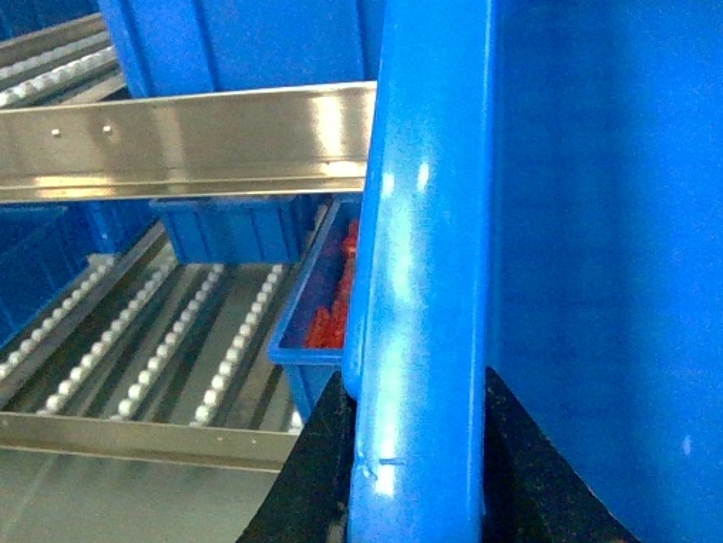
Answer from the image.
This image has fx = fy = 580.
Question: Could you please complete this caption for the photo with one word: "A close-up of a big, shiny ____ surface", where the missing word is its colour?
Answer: Blue

Question: Is the surface at column 74, row 181 set back farther from the camera than the surface at column 91, row 254? Write 1 for yes and 0 for no.
Answer: 0

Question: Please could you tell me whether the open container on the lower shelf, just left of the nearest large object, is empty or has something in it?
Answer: It has some red items in it.

Question: Tell me the distance from the viewpoint to the large blue box seen at column 232, row 4. [centimeters] Digits only.
Answer: 47

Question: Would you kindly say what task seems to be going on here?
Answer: A gripper seems to be handling a large blue bin beside a shelf rack.

Question: In the actual world, the large blue box seen at column 232, row 4 is how far from the surface at column 306, row 482? [centimeters] Digits only.
Answer: 48

Question: How far back from the lens is the surface at column 325, row 210? [centimeters] Digits only.
Answer: 102

